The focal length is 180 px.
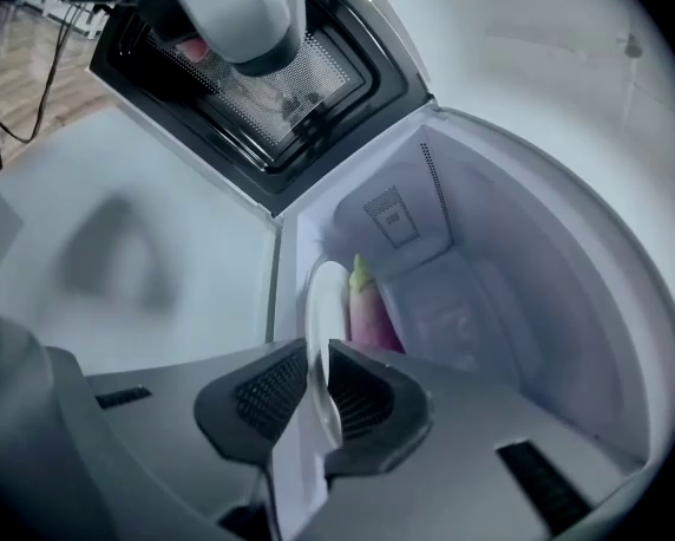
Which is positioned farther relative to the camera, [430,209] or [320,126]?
[430,209]

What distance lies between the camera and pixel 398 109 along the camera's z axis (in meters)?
0.137

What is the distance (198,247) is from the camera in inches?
5.42

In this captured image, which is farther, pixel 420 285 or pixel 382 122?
pixel 420 285

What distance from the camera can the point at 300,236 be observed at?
19.8 centimetres

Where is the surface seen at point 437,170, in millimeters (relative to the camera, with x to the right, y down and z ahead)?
(122, -117, 183)

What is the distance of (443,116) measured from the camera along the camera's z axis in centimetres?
12.7

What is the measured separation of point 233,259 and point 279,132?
0.149 metres

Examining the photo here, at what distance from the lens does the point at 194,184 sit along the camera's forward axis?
0.151 metres

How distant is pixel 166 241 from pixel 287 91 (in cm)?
18.7

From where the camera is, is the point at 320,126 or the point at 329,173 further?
the point at 329,173

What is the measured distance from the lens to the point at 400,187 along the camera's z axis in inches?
9.00

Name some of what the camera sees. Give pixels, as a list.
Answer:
- white plate [325,312]

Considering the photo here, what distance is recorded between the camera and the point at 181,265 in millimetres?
118

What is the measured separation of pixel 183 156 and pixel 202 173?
0.032 meters

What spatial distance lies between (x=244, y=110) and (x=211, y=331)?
8.72 inches

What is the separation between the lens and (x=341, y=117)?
0.477ft

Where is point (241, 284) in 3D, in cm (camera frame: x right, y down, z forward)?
(-9.7, 1.5, 16.5)
